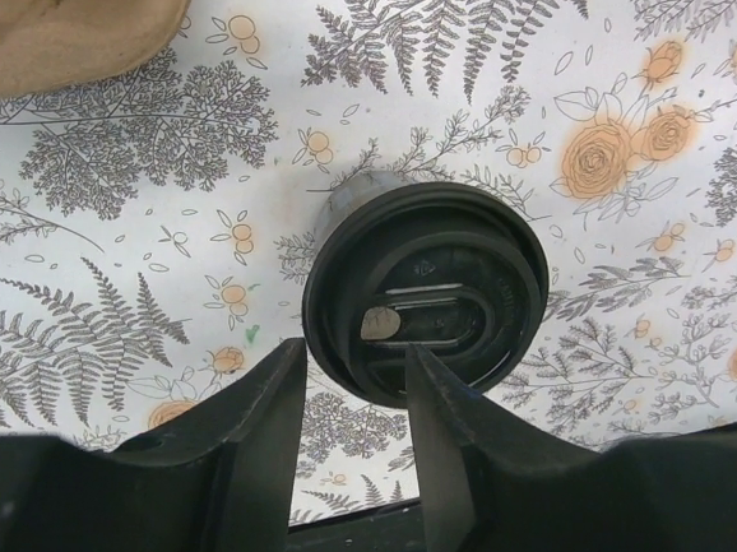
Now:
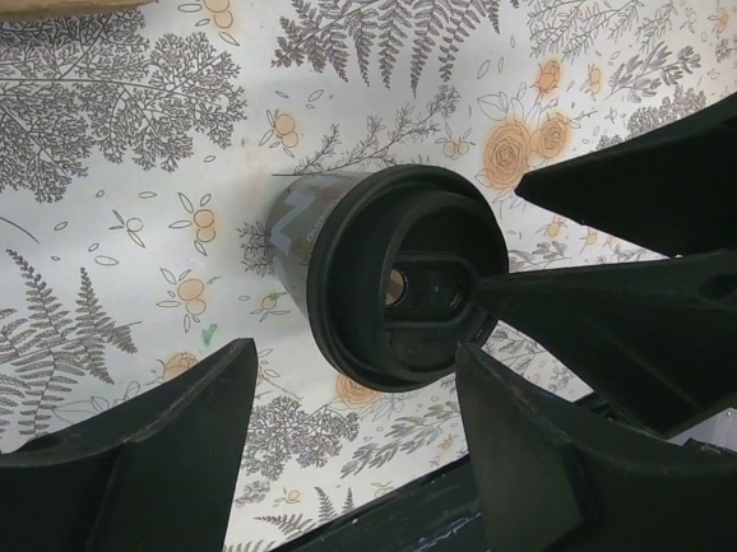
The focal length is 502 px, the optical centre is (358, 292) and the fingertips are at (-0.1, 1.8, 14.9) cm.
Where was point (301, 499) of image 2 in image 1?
[347, 482]
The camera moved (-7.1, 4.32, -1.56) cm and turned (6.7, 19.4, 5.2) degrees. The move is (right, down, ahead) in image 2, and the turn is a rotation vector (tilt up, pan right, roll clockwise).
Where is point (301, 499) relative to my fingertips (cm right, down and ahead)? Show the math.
In image 1: (347, 482)
Lens distortion: small
With the camera's turn undone = (347, 482) rotated by (-6.7, -19.4, -5.2) degrees = (186, 577)
Shift in x = 186 - 301 = -115 px
Pixels from centre = 186 - 358 = -172 px
Depth = (focal length × move right - pixels from centre × move ahead) / shift = (502 × (-7.1) - (-172) × (-1.56)) / (-115) = (-3564.2 - 268.32) / (-115) = -3832.52 / (-115) = 33.3 cm
Right of the camera = (x - centre x) × depth / focal length = (301 - 358) × 33.3 / 502 = -3.8 cm
Down from the camera = (y - centre y) × depth / focal length = (499 - 292) × 33.3 / 502 = 13.7 cm
From the fingertips = (right, down, depth) - fingertips = (-3.8, 13.7, 33.3) - (-0.1, 1.8, 14.9) = (-3.7, 11.9, 18.4) cm
Would closing now pinch that exact spot? no
